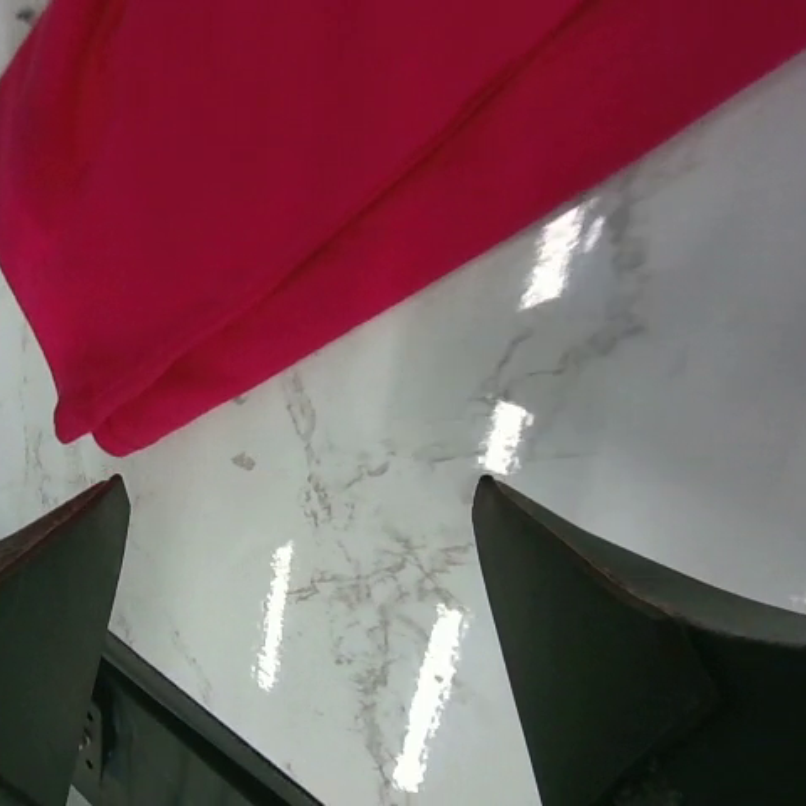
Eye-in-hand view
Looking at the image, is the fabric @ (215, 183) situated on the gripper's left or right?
Left.

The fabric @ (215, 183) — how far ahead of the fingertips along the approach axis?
0.112 m.

